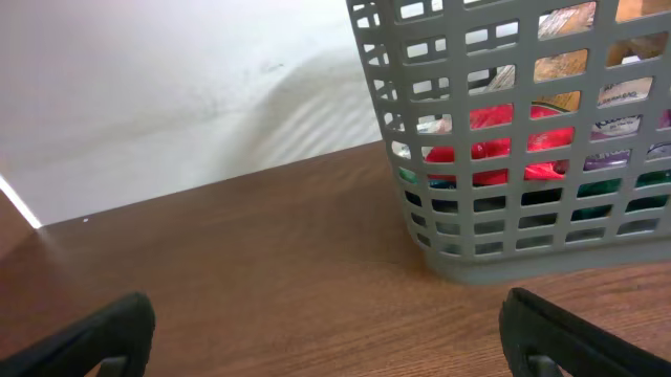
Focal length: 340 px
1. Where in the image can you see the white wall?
column 157, row 85
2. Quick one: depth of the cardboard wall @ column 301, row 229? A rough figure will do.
I can't see the cardboard wall here.
